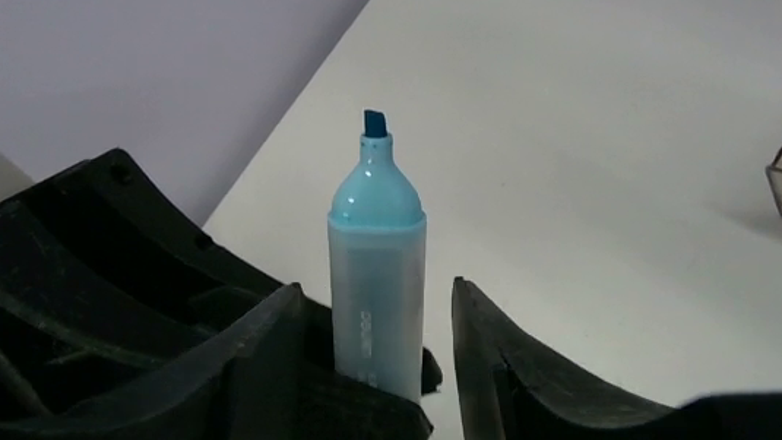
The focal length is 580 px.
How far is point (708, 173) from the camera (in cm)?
34.6
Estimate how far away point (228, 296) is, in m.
0.167
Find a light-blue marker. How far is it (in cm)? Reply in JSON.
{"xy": [376, 224], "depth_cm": 13.6}
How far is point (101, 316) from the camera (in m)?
0.138
